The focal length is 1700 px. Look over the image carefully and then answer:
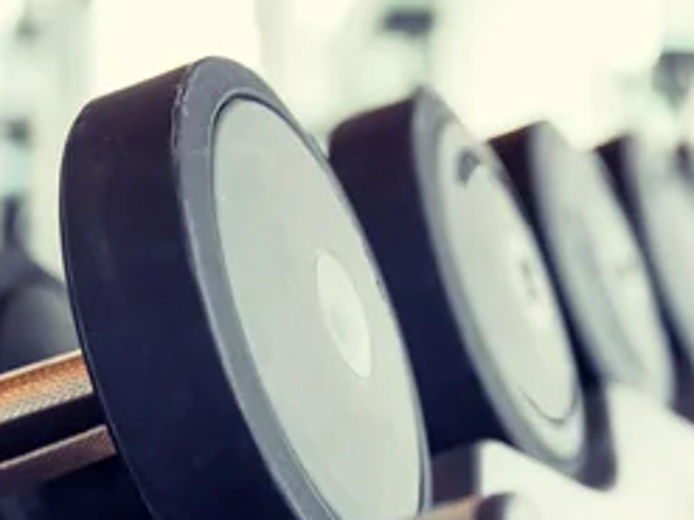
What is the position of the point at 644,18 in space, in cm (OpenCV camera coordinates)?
(97, -79, 566)

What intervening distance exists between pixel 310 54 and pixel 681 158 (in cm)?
207

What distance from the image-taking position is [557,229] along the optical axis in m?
0.91

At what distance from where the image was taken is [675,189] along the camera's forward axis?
126 cm

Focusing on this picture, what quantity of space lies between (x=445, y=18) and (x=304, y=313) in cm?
251

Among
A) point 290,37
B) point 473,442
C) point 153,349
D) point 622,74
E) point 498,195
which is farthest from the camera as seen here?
point 622,74

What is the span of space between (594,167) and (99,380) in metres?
0.59

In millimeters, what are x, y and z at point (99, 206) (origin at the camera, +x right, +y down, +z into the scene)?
(-73, -16, 500)

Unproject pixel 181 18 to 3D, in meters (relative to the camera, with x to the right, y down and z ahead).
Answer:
(-0.31, -0.46, 3.20)

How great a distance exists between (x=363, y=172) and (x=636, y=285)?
361 mm

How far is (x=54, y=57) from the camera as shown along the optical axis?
103 inches

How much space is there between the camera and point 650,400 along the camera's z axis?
0.92 m

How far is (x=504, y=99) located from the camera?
307 centimetres

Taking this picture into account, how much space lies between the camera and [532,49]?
3.11m

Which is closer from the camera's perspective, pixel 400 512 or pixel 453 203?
pixel 400 512

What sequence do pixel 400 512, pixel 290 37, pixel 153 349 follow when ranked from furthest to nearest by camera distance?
1. pixel 290 37
2. pixel 400 512
3. pixel 153 349

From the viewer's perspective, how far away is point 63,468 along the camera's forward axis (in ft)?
2.03

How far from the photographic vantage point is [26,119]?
4.36 metres

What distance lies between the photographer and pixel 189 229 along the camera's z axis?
0.49m

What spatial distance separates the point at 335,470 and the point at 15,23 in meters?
3.79

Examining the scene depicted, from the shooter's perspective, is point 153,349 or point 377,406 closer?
point 153,349

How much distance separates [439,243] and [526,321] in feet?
0.32
